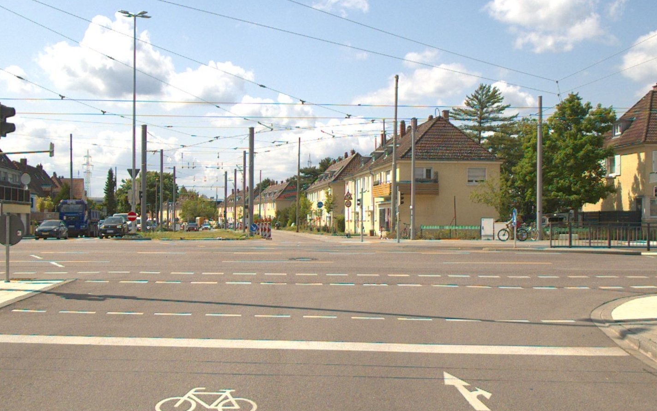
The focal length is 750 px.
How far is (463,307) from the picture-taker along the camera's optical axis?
484 inches

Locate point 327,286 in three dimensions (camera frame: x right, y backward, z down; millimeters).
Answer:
(-19, -14696, 1517)

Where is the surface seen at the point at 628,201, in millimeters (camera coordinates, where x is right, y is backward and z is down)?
(20477, -51269, -278)

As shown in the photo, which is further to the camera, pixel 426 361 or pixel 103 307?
pixel 103 307

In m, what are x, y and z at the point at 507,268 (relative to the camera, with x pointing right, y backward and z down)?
(4.44, -18.58, 1.50)

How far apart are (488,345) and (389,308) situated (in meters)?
3.14

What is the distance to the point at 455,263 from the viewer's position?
19.9 m

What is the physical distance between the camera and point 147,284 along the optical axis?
14.5 m

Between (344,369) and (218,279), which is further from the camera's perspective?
(218,279)

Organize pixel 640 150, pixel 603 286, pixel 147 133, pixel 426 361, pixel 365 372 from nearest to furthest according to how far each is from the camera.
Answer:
pixel 365 372
pixel 426 361
pixel 603 286
pixel 640 150
pixel 147 133

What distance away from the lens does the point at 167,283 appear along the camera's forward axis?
1487 centimetres

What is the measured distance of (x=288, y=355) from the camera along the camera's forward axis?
26.4 feet

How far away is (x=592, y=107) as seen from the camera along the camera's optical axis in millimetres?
48693

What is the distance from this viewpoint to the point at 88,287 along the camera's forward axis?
13889 millimetres

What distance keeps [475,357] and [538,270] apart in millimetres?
10666

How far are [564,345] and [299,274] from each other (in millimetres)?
8563

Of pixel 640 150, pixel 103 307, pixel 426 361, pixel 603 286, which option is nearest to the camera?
pixel 426 361

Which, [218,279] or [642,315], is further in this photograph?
[218,279]

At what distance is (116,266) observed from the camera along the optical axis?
18.4 meters

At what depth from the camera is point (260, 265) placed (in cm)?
1876

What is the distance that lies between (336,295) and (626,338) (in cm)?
534

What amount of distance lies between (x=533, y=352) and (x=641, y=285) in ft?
27.1

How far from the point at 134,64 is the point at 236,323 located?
41924 millimetres
